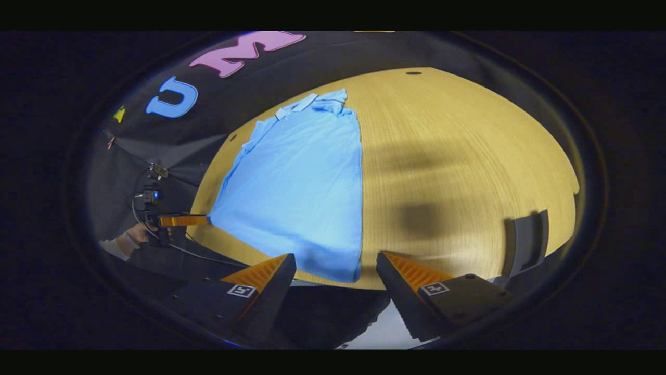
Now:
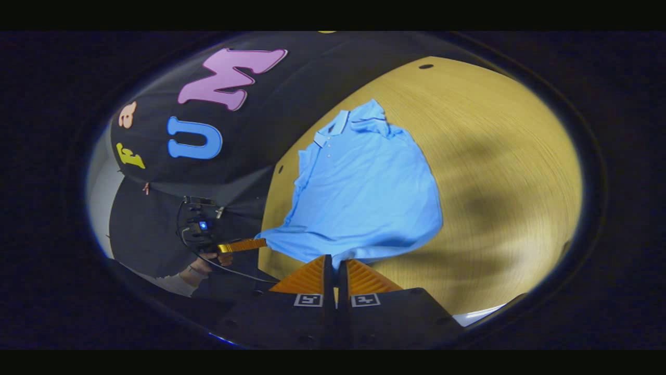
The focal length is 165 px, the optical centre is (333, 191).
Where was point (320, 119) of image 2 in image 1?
[290, 98]
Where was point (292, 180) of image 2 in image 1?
[240, 145]
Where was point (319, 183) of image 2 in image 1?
[265, 148]
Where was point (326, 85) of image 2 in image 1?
[305, 66]
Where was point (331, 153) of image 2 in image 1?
[285, 124]
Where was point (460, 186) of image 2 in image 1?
[386, 155]
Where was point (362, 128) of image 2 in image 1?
[320, 106]
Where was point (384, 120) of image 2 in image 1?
[342, 102]
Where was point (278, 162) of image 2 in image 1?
[234, 131]
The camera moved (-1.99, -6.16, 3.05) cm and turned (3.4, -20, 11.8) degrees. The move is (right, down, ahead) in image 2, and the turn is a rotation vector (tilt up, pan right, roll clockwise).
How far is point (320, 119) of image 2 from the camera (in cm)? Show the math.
In image 1: (290, 98)
Lens distortion: too large to triangulate
Estimated depth ≈ 68.5 cm
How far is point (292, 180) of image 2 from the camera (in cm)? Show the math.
In image 1: (240, 145)
Lens distortion: too large to triangulate
Estimated depth ≈ 66.7 cm
